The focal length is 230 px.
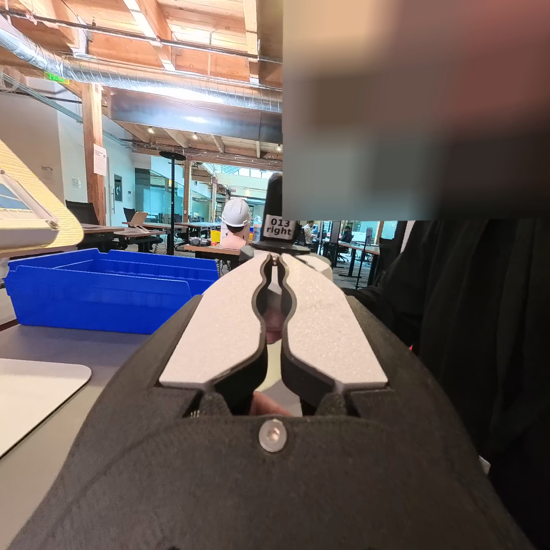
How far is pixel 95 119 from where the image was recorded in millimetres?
3573

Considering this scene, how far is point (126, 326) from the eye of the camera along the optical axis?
37.9cm

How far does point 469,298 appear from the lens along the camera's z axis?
0.24 metres

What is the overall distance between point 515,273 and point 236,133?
4609 millimetres

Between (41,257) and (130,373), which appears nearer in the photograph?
(130,373)

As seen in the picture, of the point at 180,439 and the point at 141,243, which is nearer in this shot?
the point at 180,439

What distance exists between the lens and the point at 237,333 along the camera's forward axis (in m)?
0.08

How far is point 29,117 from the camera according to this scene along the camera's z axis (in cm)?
465.9

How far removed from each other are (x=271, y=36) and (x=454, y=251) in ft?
13.50

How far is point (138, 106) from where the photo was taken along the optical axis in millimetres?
3793

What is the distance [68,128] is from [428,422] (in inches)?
290.71

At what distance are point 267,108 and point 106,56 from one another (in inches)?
97.74

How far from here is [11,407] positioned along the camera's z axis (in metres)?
0.22

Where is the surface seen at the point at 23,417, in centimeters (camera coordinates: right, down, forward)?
(-23.2, 13.2, 21.3)

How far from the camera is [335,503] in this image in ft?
0.13

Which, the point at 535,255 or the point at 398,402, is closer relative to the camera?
the point at 398,402

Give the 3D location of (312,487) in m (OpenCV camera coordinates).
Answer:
(0.007, 0.039, 0.042)
